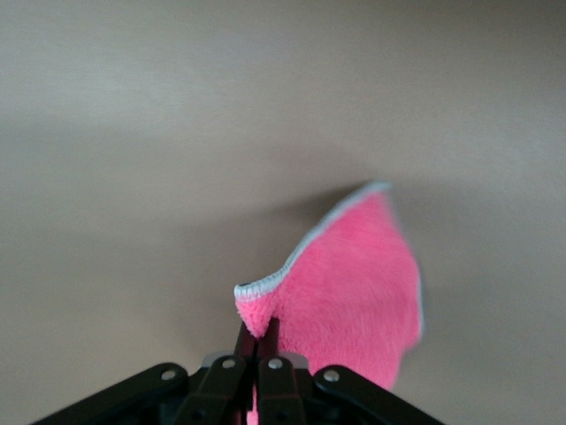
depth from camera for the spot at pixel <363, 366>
roughly 22 cm
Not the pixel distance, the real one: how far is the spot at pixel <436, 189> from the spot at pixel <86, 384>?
roughly 32 cm
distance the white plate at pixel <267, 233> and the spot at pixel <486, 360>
There isn't a white plate in this view.
